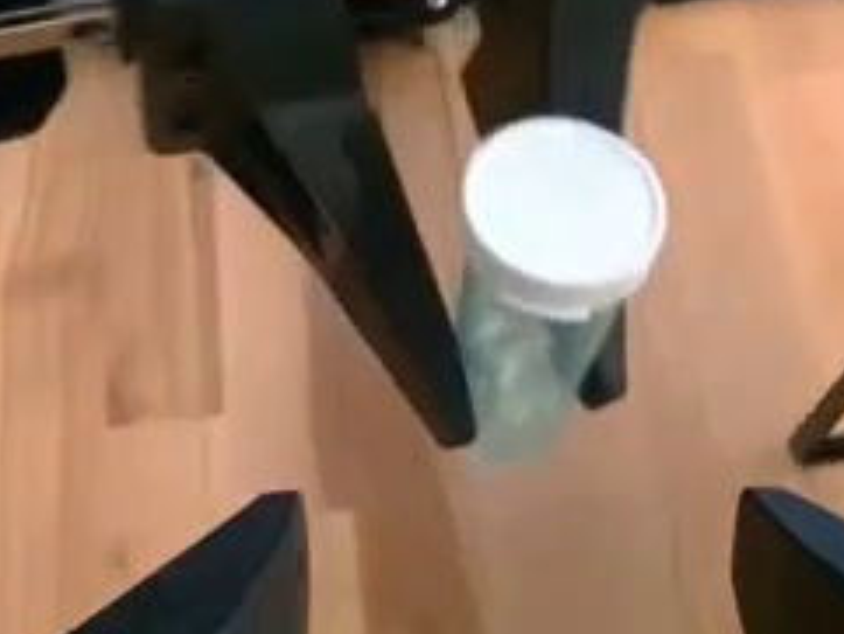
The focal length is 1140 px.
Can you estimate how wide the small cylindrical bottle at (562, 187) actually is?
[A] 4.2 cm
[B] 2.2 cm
B
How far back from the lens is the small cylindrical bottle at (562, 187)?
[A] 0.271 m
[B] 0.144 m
B
